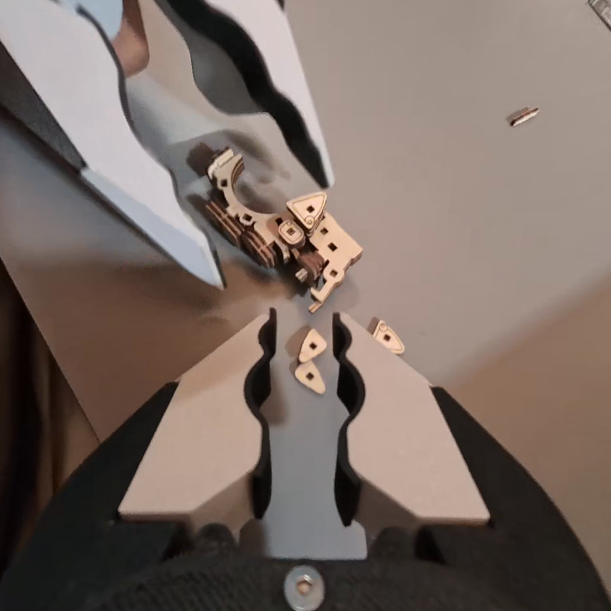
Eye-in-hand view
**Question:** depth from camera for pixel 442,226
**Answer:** Somewhere near 207mm.

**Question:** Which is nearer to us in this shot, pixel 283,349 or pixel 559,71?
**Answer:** Pixel 283,349, it seems.

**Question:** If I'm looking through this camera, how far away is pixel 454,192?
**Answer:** The depth is 216mm.

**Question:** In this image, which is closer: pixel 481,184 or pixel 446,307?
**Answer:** Pixel 446,307 is nearer.

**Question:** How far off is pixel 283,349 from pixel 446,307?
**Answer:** Best guess: 91mm.

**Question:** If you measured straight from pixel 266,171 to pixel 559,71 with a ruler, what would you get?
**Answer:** 222mm

